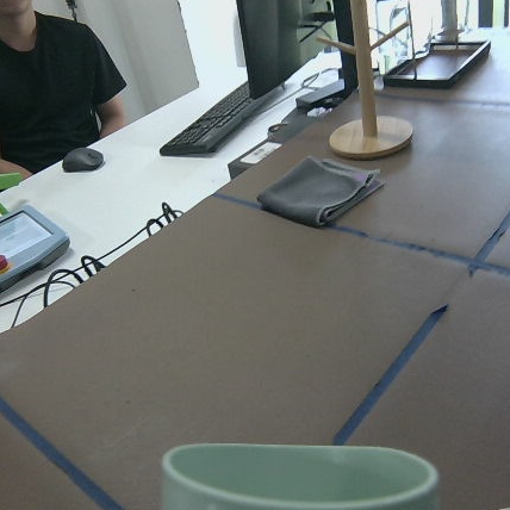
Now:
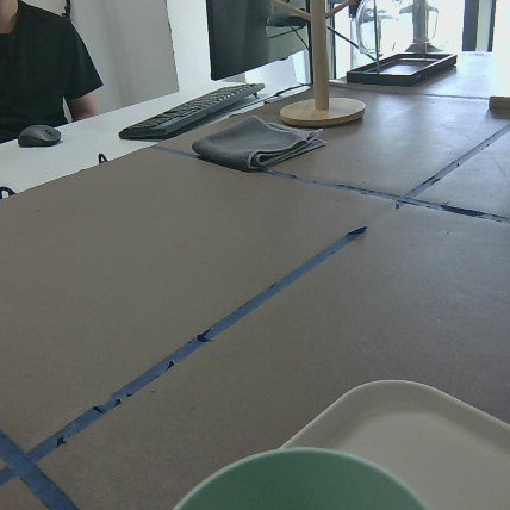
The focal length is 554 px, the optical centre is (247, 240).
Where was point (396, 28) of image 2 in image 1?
[426, 19]
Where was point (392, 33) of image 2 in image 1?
[423, 27]
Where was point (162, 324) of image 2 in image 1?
[291, 436]
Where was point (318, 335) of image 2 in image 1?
[433, 444]
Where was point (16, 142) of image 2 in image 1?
[59, 166]
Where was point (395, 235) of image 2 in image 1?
[476, 313]
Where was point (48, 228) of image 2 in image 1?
[149, 313]
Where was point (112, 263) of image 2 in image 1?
[223, 360]
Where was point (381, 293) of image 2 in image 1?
[479, 390]
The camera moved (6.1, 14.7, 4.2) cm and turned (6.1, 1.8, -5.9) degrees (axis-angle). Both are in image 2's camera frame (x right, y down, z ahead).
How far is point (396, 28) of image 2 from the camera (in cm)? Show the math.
Same point in image 1: (426, 19)
Lens distortion: small
Without the rotation = (426, 19) rotated by (-6.1, -1.8, 5.9) degrees = (419, 104)
Disparity in y = 104 - 28 = 76 px
Pixels from centre = 104 - 240 = -136 px
Depth = (focal length × move down - pixels from centre × move ahead) / disparity = (554 × 14.7 - (-136) × 4.2) / 76 = (8143.8 - (-571.2)) / 76 = 8715 / 76 = 114.7 cm
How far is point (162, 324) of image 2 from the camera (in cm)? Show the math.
Same point in image 1: (291, 436)
Lens distortion: small
Without the rotation = (291, 436) rotated by (-6.1, -1.8, 5.9) degrees = (251, 508)
Disparity in y = 508 - 324 = 184 px
Pixels from centre = 508 - 240 = 268 px
Depth = (focal length × move down - pixels from centre × move ahead) / disparity = (554 × 14.7 - 268 × 4.2) / 184 = (8143.8 - 1125.6) / 184 = 7018.2 / 184 = 38.1 cm
